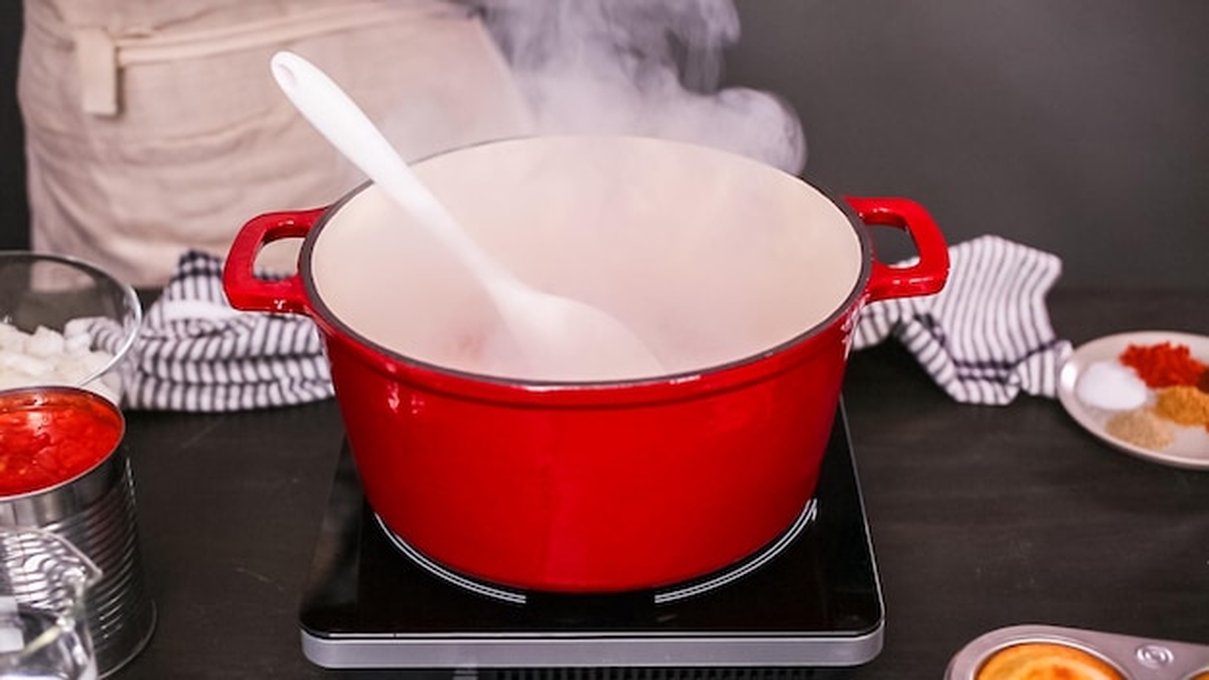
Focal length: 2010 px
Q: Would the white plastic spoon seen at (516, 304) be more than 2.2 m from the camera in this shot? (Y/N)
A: N.
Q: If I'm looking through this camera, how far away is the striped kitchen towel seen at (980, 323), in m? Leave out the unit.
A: 1.196
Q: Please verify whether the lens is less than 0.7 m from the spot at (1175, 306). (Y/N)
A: N.
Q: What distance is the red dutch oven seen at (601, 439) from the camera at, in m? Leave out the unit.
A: 0.873
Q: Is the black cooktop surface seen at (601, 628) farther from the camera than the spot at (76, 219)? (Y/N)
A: N.
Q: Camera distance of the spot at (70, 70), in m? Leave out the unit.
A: 1.488
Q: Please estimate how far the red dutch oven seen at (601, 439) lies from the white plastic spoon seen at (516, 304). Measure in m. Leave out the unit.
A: 0.149
